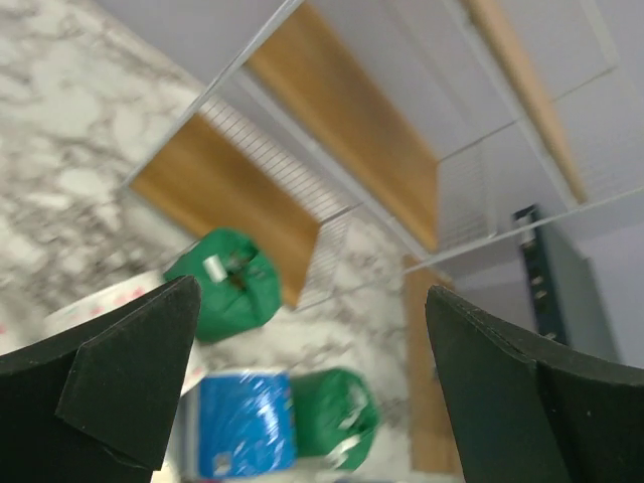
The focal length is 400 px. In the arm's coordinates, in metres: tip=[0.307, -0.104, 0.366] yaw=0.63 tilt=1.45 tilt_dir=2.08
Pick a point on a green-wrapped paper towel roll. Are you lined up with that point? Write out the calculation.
Green-wrapped paper towel roll: at (237, 279)
Where the gripper would land if lowered vertically: (48, 400)
Offset right in the image ~ 0.114 m
Offset up in the image ~ 0.124 m
Image right, in the arm's axes = (cos(yaw), sin(yaw)) = (cos(0.63), sin(0.63)) = (0.808, 0.589)
Image up, in the arm's axes = (-sin(yaw), cos(yaw)) = (-0.589, 0.808)
Move = offset right * image right + offset up * image up = 0.114 * (0.808, 0.589) + 0.124 * (-0.589, 0.808) = (0.019, 0.167) m
Goal = tip + move = (0.307, -0.104) + (0.019, 0.167) = (0.326, 0.063) m
Distance to move = sqrt(0.019**2 + 0.167**2) = 0.168 m
Lined up (within 0.02 m)? 0.168 >= 0.02, so no
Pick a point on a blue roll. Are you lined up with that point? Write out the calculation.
Blue roll: at (239, 428)
Where the gripper would land if lowered vertically: (48, 400)
Offset right in the image ~ 0.148 m
Offset up in the image ~ -0.019 m
Image right, in the arm's axes = (cos(yaw), sin(yaw)) = (cos(0.63), sin(0.63)) = (0.808, 0.589)
Image up, in the arm's axes = (-sin(yaw), cos(yaw)) = (-0.589, 0.808)
Move = offset right * image right + offset up * image up = 0.148 * (0.808, 0.589) + (-0.019) * (-0.589, 0.808) = (0.131, 0.072) m
Goal = tip + move = (0.307, -0.104) + (0.131, 0.072) = (0.438, -0.032) m
Distance to move = sqrt(0.131**2 + 0.072**2) = 0.149 m
Lined up (within 0.02 m)? 0.149 >= 0.02, so no
